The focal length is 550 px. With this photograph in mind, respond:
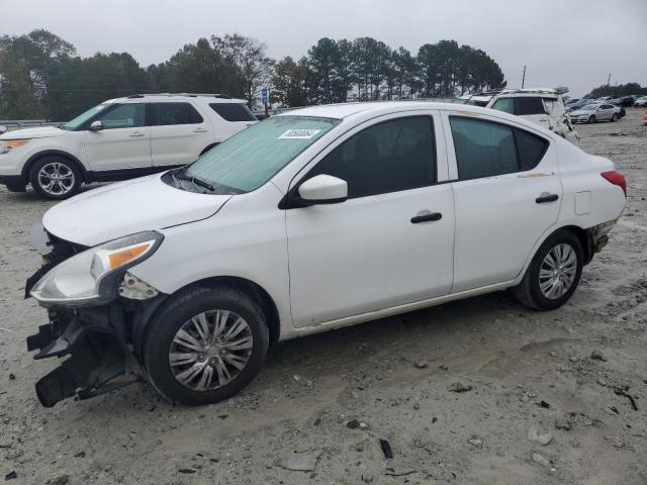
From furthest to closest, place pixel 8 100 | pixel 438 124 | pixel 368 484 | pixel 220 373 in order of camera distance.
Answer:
pixel 8 100 → pixel 438 124 → pixel 220 373 → pixel 368 484

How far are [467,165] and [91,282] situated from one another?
8.55ft

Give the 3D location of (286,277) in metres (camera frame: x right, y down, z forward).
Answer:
(-0.22, 0.21, 3.29)

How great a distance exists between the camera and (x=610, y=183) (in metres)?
4.56

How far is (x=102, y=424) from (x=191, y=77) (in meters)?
69.5

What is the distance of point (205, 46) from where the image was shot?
69.7 meters

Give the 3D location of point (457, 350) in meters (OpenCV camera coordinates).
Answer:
(0.97, 0.78, 3.96)

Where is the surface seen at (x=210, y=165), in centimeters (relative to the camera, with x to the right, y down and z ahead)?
(-84, -57, 407)

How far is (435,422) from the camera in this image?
3.09 meters

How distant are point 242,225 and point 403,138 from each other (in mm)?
1332

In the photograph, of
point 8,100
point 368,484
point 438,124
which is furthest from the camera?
point 8,100

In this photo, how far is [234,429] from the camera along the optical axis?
304 centimetres

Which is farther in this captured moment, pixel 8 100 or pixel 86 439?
pixel 8 100

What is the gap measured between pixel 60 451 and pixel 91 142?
8196mm

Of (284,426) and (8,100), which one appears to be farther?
(8,100)

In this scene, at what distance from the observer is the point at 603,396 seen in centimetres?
333

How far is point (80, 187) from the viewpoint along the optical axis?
10789mm

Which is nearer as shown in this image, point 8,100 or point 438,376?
point 438,376

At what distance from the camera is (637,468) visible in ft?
8.87

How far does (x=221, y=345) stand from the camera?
10.4ft

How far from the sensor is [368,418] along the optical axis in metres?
3.13

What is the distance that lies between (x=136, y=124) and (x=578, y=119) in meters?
37.7

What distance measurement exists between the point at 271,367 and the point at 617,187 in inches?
127
